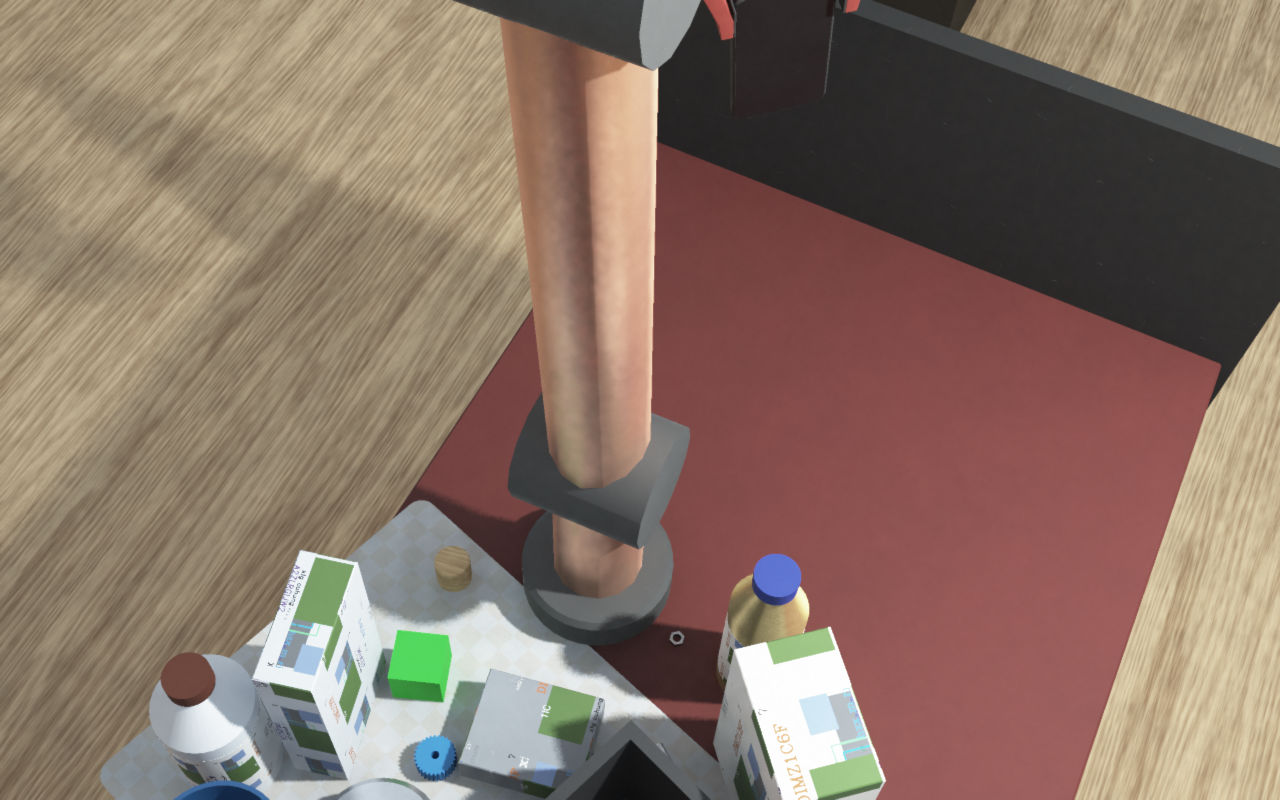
how far is the cube near (420, 666) from the gear near (438, 764) in real life
(in metres)

about 0.07 metres

The cube near (420, 666) vs the spot at pixel (131, 387): is the first one farther from the camera? Return a boolean.

false

Let me know the depth of the gear near (438, 764). (in metres)

about 1.01 metres

